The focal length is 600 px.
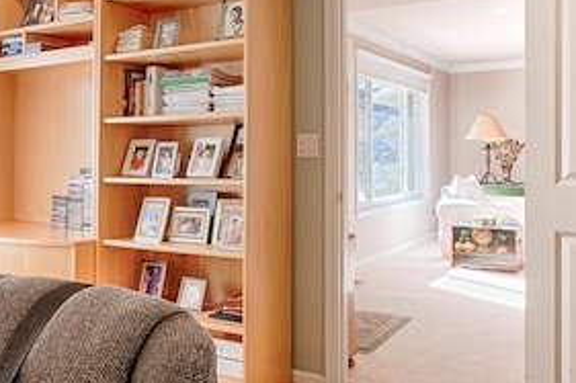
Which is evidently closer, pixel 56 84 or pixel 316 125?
pixel 316 125

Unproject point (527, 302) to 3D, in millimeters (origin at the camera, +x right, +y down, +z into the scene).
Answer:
(964, 436, 2576)

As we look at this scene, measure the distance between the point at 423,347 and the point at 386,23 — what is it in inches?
135

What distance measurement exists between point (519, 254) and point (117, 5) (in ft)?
16.5

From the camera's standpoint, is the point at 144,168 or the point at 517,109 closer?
the point at 144,168

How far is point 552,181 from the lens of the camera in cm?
248

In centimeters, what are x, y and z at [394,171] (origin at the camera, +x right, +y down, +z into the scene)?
(135, -29, 784)

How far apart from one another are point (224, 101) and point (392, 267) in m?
4.19

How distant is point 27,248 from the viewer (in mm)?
3306

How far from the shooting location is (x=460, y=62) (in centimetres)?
895

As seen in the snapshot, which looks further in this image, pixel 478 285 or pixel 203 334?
pixel 478 285

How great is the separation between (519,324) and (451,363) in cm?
107

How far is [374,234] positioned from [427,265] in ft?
2.16

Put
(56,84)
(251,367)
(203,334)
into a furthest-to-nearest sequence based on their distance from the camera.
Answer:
(56,84) → (251,367) → (203,334)

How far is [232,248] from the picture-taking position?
291 centimetres

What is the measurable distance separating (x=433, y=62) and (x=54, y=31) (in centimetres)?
629

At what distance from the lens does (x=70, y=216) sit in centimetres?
363

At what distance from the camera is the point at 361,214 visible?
6.62 metres

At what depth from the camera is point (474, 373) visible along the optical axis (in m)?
3.46

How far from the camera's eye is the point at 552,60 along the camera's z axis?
2.43 metres

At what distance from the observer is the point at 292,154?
3101 mm

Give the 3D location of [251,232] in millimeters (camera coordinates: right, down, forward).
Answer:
(-179, 181, 2808)

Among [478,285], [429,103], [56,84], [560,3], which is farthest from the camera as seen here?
[429,103]
